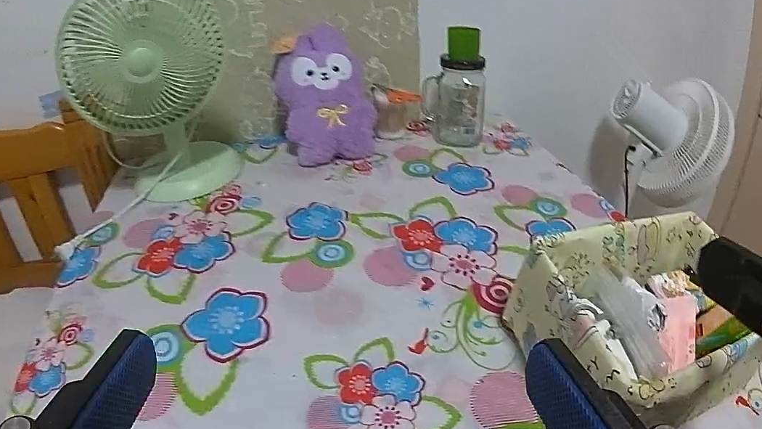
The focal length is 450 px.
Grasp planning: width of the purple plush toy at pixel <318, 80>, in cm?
12.3 centimetres.
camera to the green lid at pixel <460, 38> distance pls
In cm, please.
62.7 centimetres.
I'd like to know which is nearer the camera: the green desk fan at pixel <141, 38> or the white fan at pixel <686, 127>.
The green desk fan.
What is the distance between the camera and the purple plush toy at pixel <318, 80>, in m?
0.653 metres.
